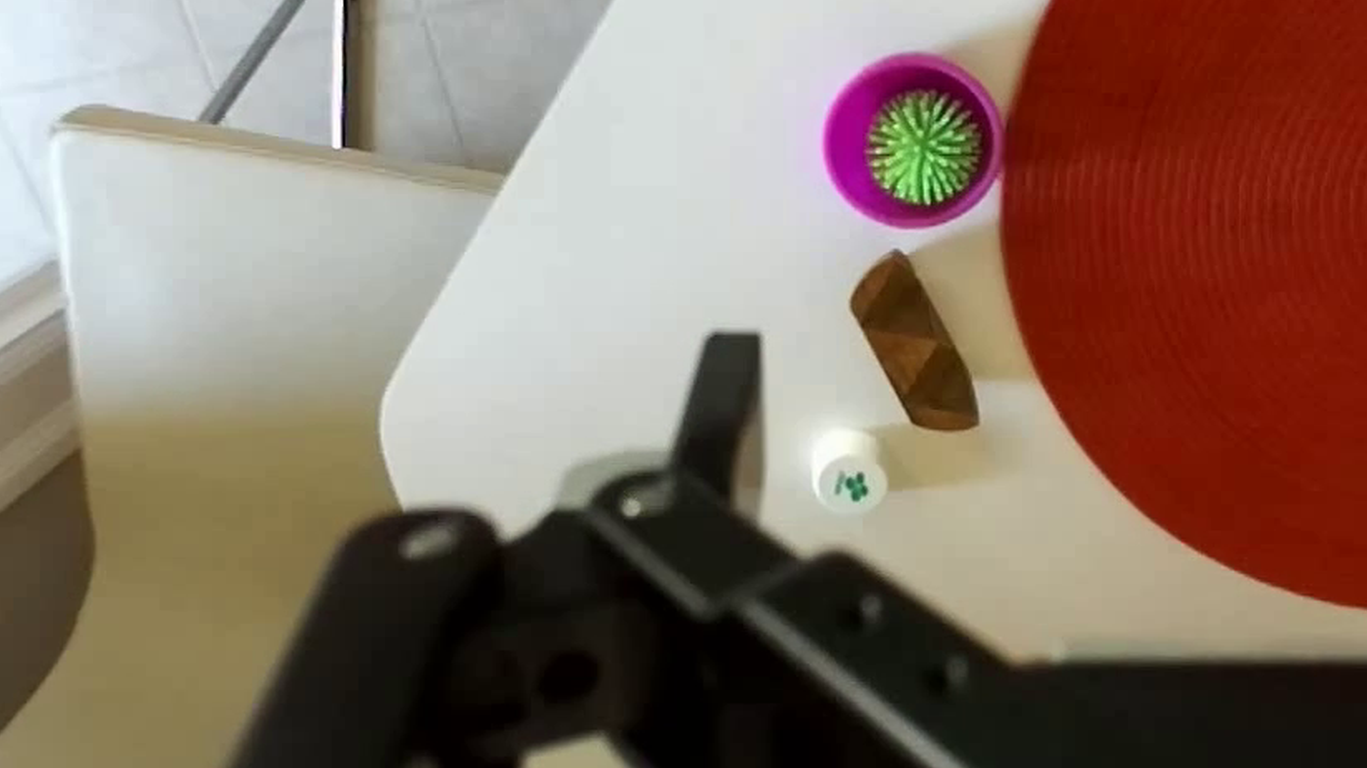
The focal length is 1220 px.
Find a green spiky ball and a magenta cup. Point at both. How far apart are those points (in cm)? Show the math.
Green spiky ball: pixel (928, 148), depth ~ 39.7 cm
Magenta cup: pixel (848, 141), depth ~ 40.1 cm
Difference in the image plane ~ 2.6 cm
Depth difference = 40.1 - 39.7 = 0.4 cm
Distance = sqrt(difference in the image plane**2 + depth difference**2) = sqrt(2.6**2 + 0.4**2) = 2.6 cm
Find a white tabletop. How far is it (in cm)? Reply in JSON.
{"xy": [664, 189], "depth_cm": 44.2}
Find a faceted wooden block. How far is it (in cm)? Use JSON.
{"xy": [918, 347], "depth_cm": 43.6}
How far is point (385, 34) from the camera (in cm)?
121.5
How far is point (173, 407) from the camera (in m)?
0.797
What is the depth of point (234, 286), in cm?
74.8
